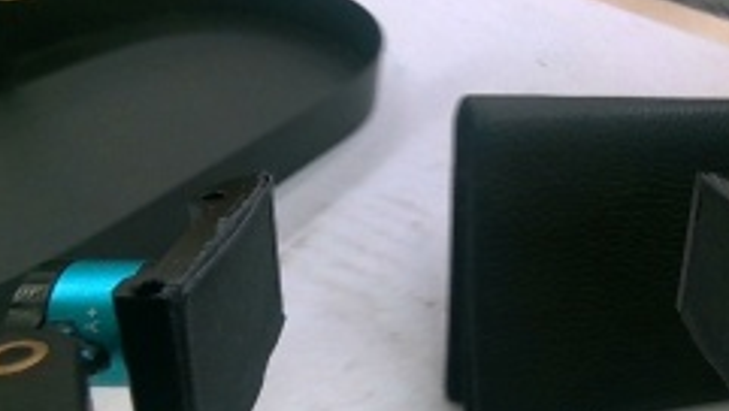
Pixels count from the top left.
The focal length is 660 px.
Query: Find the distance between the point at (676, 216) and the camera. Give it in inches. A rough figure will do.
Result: about 7 in
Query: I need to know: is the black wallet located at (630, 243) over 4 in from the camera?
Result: yep
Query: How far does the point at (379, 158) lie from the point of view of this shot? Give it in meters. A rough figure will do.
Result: about 0.30 m
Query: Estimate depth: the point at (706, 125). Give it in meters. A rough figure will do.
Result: about 0.18 m
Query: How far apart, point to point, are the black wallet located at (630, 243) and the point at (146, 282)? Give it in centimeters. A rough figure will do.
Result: about 15 cm
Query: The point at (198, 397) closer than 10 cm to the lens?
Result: yep
